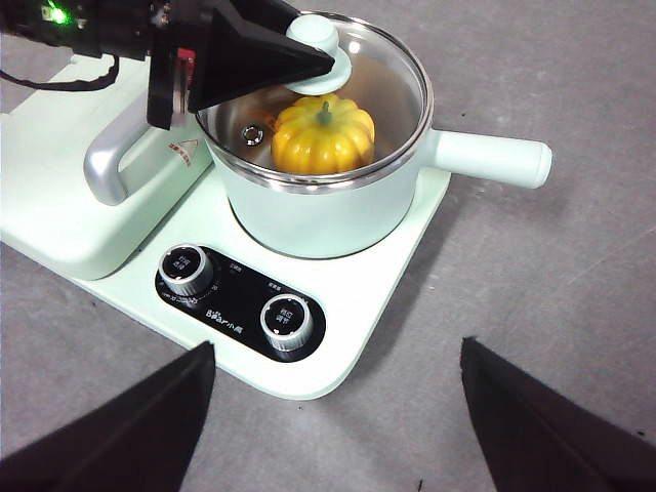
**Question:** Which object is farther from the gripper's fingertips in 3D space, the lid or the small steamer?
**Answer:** The lid

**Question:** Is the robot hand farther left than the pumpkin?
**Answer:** No

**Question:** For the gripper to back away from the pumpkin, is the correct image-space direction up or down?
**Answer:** Down

